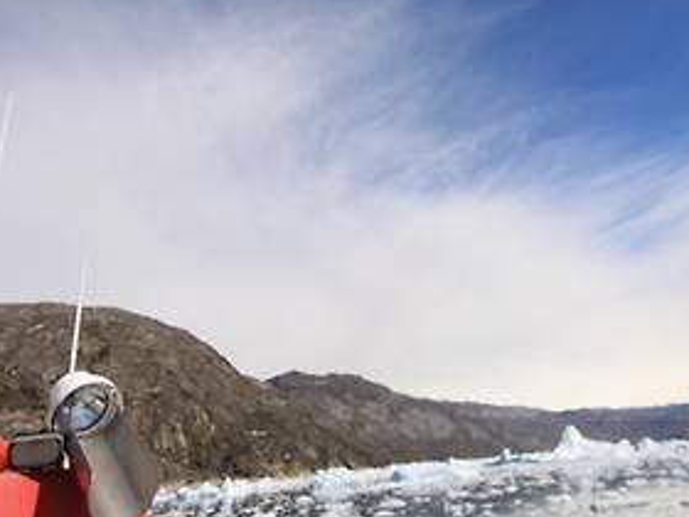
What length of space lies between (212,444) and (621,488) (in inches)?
1285

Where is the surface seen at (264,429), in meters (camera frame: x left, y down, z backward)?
(7.73, 16.19, -63.96)

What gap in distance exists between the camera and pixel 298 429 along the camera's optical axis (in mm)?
69213

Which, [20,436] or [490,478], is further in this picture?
[490,478]

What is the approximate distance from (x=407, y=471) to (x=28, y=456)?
64628 mm

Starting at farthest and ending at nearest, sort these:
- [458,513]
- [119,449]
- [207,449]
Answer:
[207,449], [458,513], [119,449]

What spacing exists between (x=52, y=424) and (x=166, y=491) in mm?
46108

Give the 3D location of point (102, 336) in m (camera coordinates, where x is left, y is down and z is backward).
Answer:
(22.90, 7.15, -61.83)

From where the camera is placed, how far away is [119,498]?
9.14 feet

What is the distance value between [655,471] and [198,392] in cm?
3870

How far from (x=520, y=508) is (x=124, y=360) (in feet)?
132

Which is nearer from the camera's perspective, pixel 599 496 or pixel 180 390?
pixel 599 496

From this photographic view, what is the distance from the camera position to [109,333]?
63178 millimetres

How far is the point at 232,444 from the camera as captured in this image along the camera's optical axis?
191ft

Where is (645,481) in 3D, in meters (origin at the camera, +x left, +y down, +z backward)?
(-18.89, 13.82, -42.49)

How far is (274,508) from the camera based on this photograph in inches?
1409

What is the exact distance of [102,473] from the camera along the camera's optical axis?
2723 millimetres

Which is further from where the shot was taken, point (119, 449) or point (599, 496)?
point (599, 496)

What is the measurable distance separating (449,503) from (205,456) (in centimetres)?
2553

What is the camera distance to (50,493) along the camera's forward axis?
10.1ft

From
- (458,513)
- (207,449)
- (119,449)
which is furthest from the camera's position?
(207,449)

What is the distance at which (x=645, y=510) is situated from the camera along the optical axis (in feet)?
86.2

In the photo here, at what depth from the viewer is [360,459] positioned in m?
74.8
